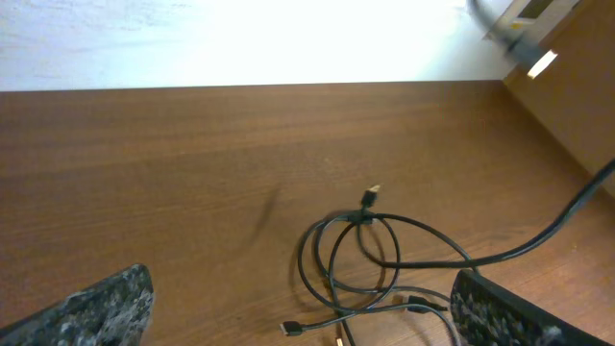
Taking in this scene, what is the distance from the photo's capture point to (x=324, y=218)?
479 mm

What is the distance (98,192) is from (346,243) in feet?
1.131

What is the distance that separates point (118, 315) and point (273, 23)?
51.9 cm

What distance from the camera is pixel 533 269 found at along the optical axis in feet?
1.782

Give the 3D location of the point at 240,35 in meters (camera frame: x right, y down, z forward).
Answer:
(-0.111, -0.227, 0.510)

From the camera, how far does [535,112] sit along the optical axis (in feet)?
2.924

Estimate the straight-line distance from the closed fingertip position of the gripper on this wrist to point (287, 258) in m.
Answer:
0.342

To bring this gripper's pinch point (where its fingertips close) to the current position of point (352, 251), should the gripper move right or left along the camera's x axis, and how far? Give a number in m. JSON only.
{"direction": "right", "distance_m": 0.066}

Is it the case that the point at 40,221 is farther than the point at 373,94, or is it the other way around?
the point at 373,94

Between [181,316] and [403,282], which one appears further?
[403,282]

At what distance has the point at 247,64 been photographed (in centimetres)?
56.4

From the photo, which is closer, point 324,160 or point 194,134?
point 194,134

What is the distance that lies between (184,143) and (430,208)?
16.95 inches

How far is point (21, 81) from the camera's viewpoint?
0.443 metres

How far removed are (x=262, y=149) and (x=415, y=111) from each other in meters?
0.391

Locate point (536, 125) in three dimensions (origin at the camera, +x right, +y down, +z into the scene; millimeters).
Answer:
(630, -133, 852)

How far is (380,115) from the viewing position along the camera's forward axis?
2.185 ft

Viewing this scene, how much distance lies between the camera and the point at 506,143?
2.473 ft

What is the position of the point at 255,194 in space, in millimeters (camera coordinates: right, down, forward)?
(-80, 32, 468)

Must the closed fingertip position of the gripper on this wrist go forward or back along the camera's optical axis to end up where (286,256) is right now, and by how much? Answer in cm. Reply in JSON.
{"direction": "forward", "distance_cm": 33.2}

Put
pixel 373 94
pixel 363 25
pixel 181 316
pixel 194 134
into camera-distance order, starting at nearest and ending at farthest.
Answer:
pixel 181 316, pixel 194 134, pixel 363 25, pixel 373 94

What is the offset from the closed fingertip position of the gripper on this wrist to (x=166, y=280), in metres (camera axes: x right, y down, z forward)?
(-0.166, 0.092, 0.271)

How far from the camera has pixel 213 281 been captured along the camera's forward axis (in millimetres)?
382

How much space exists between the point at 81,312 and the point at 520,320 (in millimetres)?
95

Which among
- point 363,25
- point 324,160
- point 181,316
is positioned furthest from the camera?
point 363,25

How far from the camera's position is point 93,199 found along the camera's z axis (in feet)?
1.296

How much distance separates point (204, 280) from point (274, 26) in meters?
0.406
